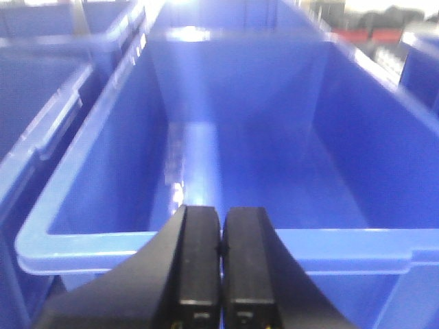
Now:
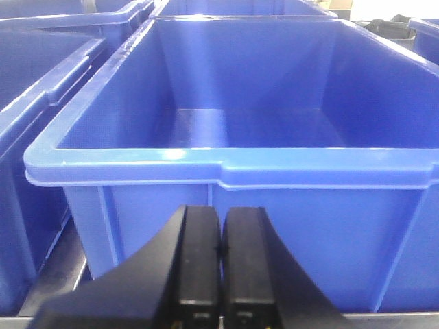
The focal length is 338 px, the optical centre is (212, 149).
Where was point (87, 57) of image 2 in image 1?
[76, 92]
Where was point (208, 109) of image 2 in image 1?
[200, 122]
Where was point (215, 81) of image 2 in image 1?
[206, 98]
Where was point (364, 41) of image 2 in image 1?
[355, 68]
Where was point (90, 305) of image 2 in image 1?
on the gripper
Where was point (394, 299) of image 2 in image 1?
out of view
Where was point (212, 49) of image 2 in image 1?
[204, 67]
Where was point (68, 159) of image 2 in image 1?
[60, 249]
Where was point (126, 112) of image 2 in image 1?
[117, 153]
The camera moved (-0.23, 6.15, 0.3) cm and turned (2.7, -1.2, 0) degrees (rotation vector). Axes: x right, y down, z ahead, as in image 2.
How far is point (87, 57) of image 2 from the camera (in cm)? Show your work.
Match in image 1: (76, 92)
Lens distortion: small
Corrected for the turn = (76, 92) rotated by (-2.7, 1.2, 0) degrees = (85, 109)
Disparity in y = 109 - 57 = 52 px
Pixels from centre = 109 - 149 = -40 px
Depth = (focal length * move down - pixels from centre * move ahead) / disparity = (338 * 6.15 - (-40) * 0.3) / 52 = (2078.7 - (-12)) / 52 = 2090.7 / 52 = 40.2 cm
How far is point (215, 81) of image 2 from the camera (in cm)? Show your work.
Match in image 1: (206, 98)
Lens distortion: small
Corrected for the turn = (206, 98) rotated by (-2.7, 1.2, 0) degrees = (213, 114)
Disparity in y = 114 - 81 = 33 px
Pixels from centre = 114 - 149 = -35 px
Depth = (focal length * move down - pixels from centre * move ahead) / disparity = (338 * 6.15 - (-35) * 0.3) / 33 = (2078.7 - (-10.5)) / 33 = 2089.2 / 33 = 63.3 cm
